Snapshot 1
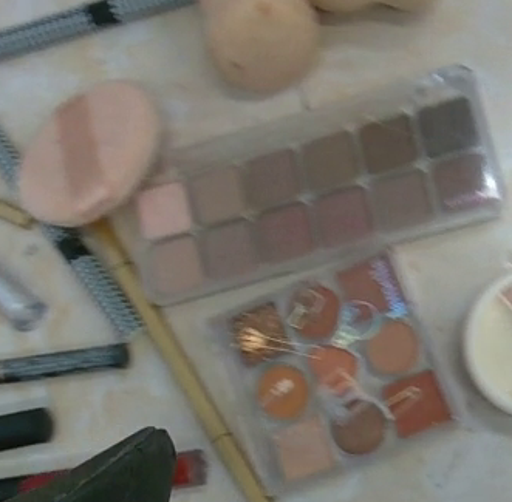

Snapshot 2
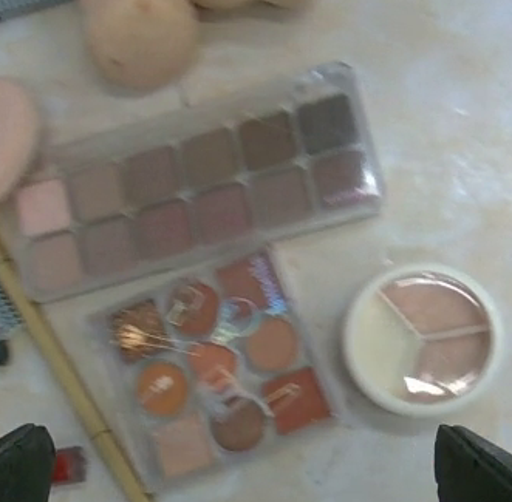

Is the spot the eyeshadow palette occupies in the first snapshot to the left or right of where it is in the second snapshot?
right
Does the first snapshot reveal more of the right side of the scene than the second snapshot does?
no
